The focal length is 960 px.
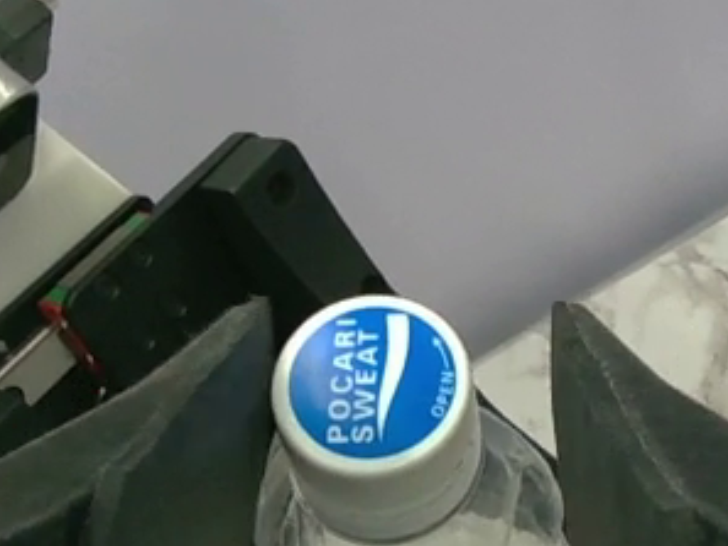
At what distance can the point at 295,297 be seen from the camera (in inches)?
8.59

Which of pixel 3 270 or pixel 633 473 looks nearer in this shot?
pixel 633 473

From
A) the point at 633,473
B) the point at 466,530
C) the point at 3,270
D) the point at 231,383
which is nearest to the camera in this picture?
the point at 633,473

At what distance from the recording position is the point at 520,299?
88.3 cm

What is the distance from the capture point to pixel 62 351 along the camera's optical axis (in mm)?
201

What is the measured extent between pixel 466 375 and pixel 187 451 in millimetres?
46

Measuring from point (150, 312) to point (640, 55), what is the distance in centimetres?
66.9

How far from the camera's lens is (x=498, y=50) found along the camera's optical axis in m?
0.732

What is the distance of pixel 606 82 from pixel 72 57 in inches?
16.65

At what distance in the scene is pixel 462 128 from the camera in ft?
2.488

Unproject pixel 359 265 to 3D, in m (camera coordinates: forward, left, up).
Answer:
(0.223, 0.001, 0.002)

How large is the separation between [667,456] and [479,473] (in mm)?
70

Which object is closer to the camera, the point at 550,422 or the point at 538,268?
the point at 550,422

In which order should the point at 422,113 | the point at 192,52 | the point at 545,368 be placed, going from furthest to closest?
the point at 545,368 > the point at 422,113 > the point at 192,52

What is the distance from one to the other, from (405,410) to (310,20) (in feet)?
1.857

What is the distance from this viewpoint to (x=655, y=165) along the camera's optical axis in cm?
85.5

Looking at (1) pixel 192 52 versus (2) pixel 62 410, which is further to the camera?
(1) pixel 192 52

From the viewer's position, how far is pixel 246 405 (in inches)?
5.39

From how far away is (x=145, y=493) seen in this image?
95 mm

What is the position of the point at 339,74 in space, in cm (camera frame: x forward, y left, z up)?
(69.7, 1.7, 14.5)

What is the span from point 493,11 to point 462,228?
0.626ft

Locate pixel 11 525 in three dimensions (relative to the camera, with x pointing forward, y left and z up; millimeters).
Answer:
(74, 26, -18)

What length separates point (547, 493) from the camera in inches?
7.21
